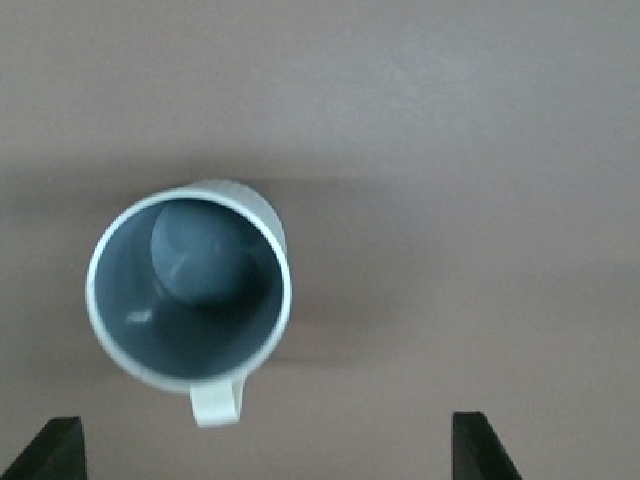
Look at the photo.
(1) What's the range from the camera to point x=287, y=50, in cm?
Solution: 32.8 centimeters.
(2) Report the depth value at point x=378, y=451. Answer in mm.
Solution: Approximately 365 millimeters.
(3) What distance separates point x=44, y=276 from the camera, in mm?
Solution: Approximately 344 millimeters.
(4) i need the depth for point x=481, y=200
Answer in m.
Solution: The camera is 0.344 meters from point x=481, y=200.
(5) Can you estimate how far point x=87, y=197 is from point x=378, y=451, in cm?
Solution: The distance is about 21.7 centimeters.
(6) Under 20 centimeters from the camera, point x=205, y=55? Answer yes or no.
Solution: no
